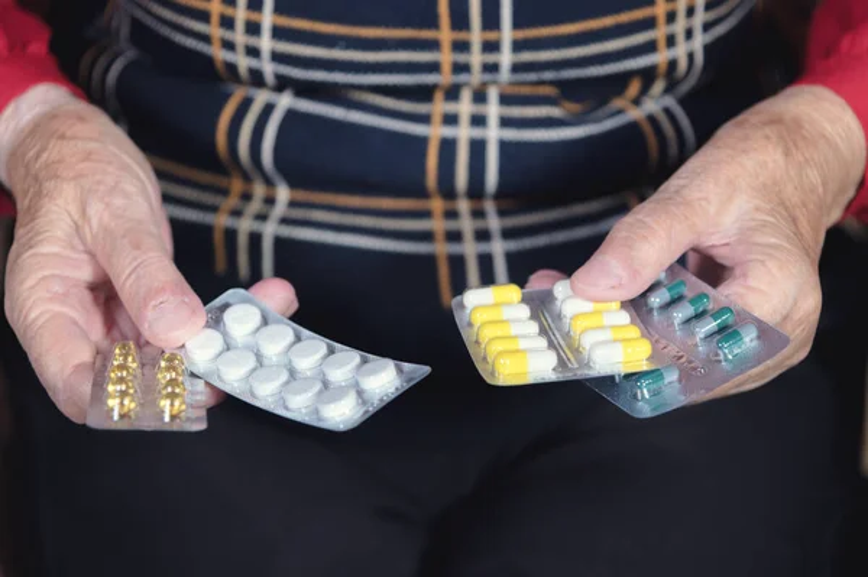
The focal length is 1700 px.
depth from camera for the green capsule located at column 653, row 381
21.9 inches.
